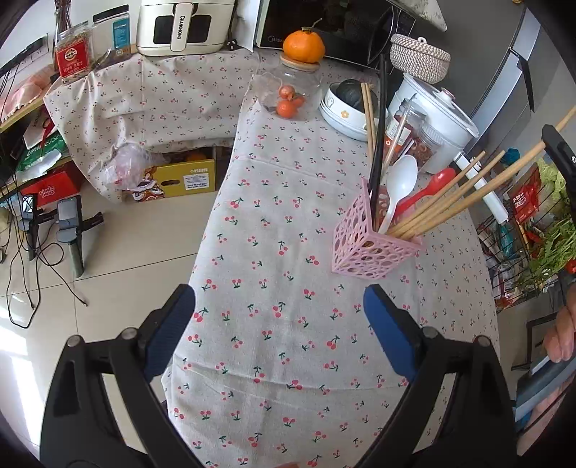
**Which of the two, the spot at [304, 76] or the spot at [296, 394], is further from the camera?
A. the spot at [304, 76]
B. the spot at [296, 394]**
A

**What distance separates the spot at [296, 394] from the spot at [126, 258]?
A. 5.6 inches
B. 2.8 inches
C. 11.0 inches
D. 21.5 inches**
D

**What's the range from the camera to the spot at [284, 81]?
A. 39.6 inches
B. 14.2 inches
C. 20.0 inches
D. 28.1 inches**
B

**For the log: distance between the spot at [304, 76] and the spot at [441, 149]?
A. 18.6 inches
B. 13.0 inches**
B

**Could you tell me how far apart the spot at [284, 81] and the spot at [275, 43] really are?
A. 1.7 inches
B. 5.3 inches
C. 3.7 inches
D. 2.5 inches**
B

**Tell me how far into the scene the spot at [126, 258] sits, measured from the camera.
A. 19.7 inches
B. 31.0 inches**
A

